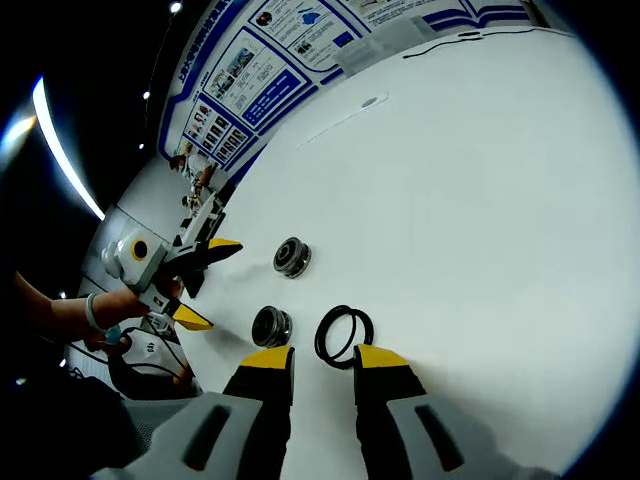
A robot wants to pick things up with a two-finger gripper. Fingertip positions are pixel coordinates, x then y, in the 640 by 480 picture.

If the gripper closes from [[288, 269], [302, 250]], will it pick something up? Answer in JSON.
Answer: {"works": false, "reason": "too_narrow"}

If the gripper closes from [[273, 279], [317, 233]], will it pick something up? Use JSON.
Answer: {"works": true}

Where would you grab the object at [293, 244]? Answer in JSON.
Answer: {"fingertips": [[280, 284], [311, 235]]}

